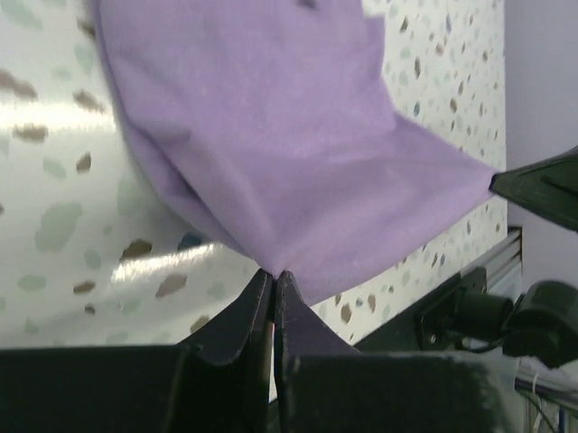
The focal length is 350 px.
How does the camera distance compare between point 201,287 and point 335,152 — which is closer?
point 201,287

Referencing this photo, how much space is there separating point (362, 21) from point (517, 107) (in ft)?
1.473

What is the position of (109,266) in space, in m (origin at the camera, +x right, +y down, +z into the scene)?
(-0.101, 0.026, 0.190)

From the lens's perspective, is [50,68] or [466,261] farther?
[466,261]

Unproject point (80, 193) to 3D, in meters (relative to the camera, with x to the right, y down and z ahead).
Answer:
(-0.110, -0.013, 0.179)

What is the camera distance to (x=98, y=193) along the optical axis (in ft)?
0.607

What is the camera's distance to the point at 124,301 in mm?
196

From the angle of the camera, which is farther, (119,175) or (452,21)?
(452,21)

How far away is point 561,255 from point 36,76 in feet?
2.522

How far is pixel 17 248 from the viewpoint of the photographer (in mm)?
163

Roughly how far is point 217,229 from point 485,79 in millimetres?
513

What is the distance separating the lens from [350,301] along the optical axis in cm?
33.3

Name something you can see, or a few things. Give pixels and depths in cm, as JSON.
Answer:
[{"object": "cloth", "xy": [271, 144], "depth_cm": 24.3}]

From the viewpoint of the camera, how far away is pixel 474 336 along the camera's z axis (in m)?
0.429

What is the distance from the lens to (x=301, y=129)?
10.35 inches

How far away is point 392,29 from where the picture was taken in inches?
14.09

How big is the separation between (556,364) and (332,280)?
0.350 metres

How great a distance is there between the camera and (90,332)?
18.5 centimetres
